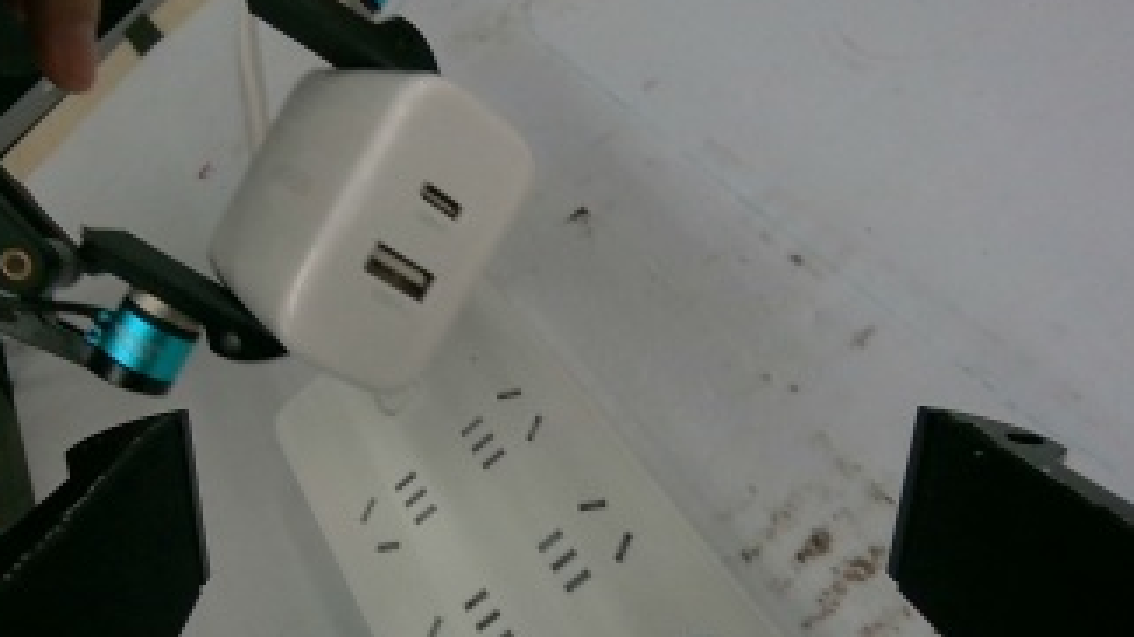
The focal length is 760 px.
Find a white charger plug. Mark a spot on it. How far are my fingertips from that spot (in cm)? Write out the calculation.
Where the fingertips would meet: pixel (524, 452), depth ≈ 11.2 cm
White charger plug: pixel (386, 183), depth ≈ 11.1 cm
Ahead = object depth - fingertip depth = 11.1 - 11.2 = -0.1 cm
Right of the fingertips ≈ -2.0 cm
Down from the fingertips ≈ -3.9 cm
Total distance = sqrt(ahead^2 + right^2 + down^2) = sqrt((-0.1)^2 + (-2.0)^2 + (-3.9)^2) = 4.4 cm
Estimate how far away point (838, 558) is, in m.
0.192
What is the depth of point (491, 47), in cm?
32.0
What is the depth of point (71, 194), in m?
0.424
